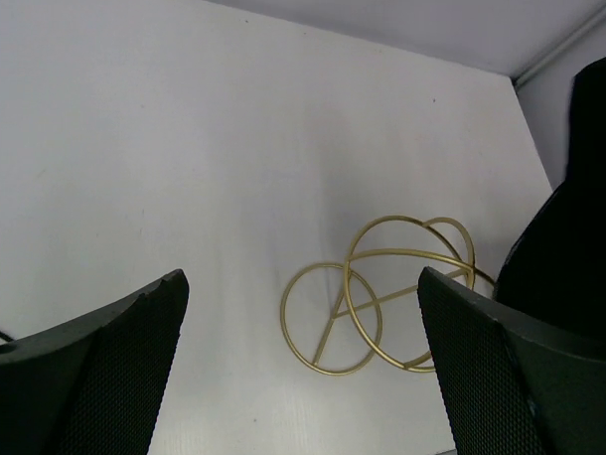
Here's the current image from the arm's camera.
The camera sees pixel (160, 230) at a depth of 47 centimetres.
Between pixel (240, 20) and pixel (297, 218), the distance is 36 centimetres.
Pixel (297, 218) is more remote from the camera than pixel (17, 367) by 48 centimetres.
Measured in 3D, the distance from pixel (160, 230) to pixel (312, 32) is 47 centimetres.
The camera is separated from pixel (312, 32) by 70 centimetres.
Between pixel (599, 51) and pixel (240, 20), the one that comes first in depth is pixel (240, 20).
